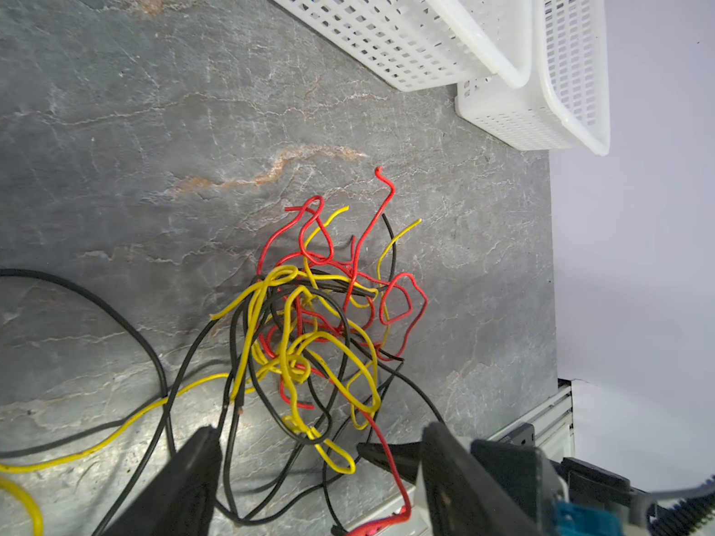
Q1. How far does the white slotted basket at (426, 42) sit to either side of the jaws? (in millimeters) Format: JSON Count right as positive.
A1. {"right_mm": 85}

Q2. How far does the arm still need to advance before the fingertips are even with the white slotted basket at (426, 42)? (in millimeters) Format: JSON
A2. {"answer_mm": 209}

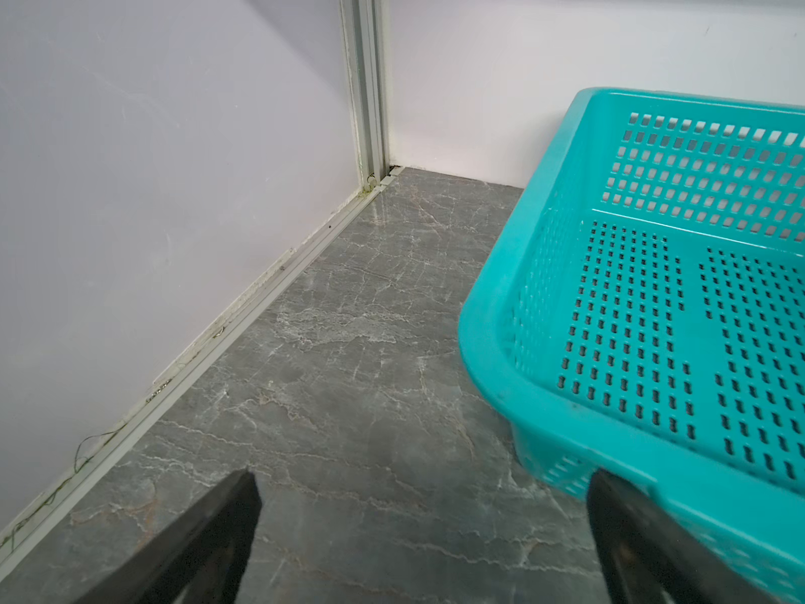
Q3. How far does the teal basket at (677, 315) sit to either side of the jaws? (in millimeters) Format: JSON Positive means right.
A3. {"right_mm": 199}

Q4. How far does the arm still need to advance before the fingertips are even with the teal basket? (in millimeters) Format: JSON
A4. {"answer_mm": 160}

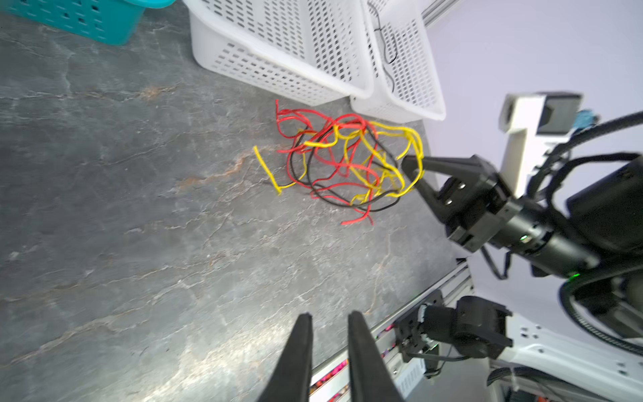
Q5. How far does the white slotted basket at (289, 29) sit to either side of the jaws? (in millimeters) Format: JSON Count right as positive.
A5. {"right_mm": -58}

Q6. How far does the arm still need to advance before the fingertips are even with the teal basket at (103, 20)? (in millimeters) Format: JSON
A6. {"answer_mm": 181}

